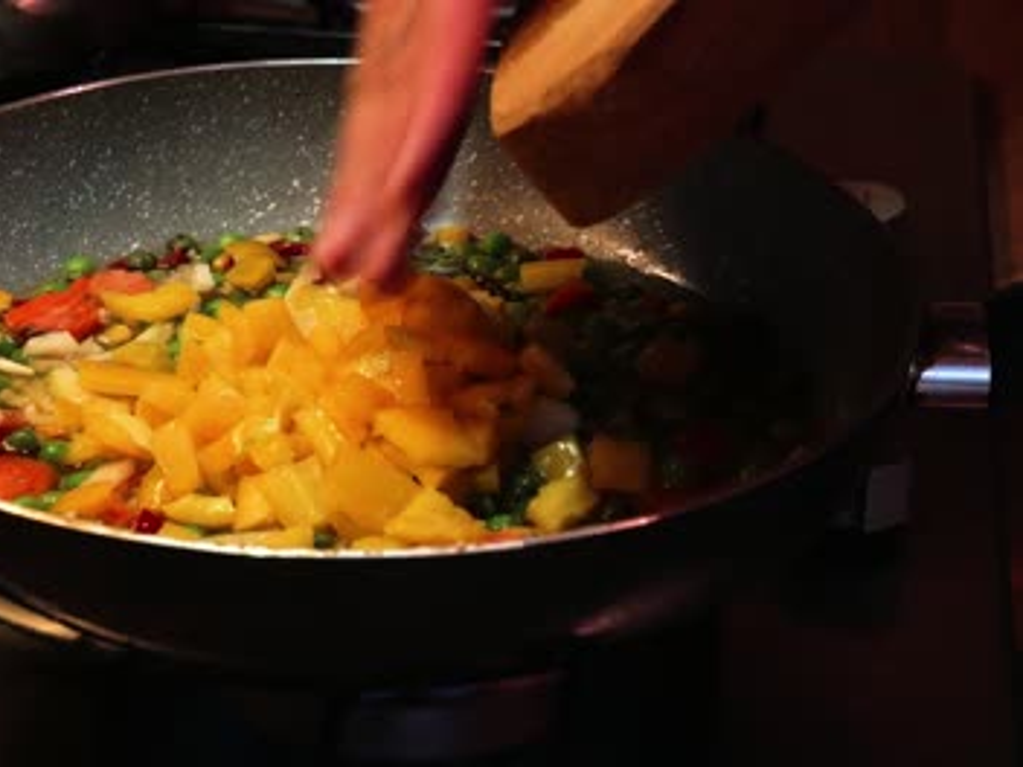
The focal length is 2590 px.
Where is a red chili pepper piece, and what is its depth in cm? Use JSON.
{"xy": [4, 475], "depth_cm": 68.6}
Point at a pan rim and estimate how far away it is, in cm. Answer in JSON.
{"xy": [219, 547], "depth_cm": 52.9}
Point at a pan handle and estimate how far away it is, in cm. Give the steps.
Position in the image: (957, 358)
Opposite edges: (951, 408), (960, 303)
Span in pixels = sqrt((960 - 951)**2 + (408 - 303)**2) = 105 px
Physical span ~ 2.5 cm
Distance from the camera = focal length * physical span / span in pixels = 2590 * 2.5 / 105 = 61.7 cm
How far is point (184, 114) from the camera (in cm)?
79.7
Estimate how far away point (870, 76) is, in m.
0.959
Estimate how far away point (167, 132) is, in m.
0.799
